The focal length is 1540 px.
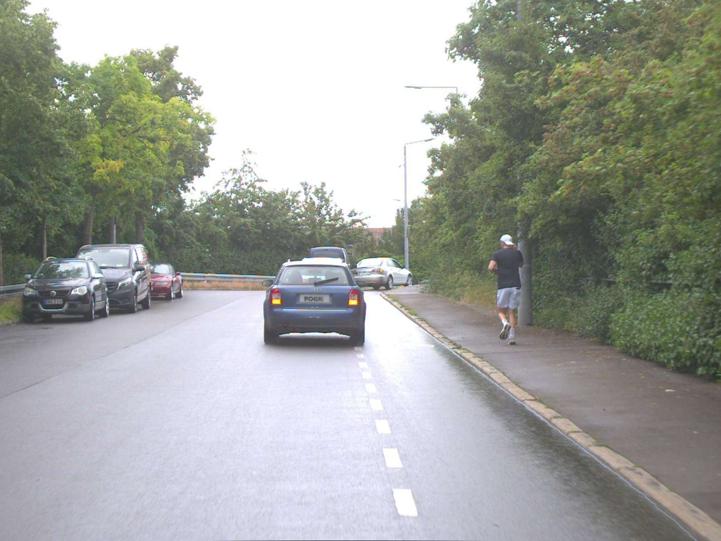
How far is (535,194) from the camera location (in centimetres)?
2985

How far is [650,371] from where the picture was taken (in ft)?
62.5

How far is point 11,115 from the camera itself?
3650 centimetres

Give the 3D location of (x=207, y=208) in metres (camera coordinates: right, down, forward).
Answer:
(-7.54, -3.03, 75.74)

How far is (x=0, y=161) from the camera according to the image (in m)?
37.8

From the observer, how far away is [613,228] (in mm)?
24990

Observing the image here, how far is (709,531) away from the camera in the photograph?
27.8 ft

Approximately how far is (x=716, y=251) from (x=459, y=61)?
1679 centimetres

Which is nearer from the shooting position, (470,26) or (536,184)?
(536,184)

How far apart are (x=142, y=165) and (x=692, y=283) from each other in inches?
1408

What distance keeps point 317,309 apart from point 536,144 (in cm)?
625

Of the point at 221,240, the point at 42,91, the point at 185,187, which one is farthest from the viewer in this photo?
the point at 221,240

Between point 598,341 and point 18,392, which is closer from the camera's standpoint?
point 18,392

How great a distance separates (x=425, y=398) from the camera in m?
16.3

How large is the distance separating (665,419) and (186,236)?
2444 inches

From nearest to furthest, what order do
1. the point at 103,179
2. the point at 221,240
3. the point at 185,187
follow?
the point at 103,179 < the point at 185,187 < the point at 221,240

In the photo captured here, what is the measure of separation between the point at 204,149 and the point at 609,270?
3861cm

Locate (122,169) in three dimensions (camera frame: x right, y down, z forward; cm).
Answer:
(-763, -322, 4944)

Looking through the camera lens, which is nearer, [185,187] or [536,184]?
[536,184]

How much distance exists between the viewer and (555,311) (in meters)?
32.9

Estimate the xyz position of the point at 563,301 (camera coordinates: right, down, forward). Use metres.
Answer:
(4.26, 0.64, 32.53)

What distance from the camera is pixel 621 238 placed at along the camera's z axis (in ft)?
80.6

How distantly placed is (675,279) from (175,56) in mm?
48236
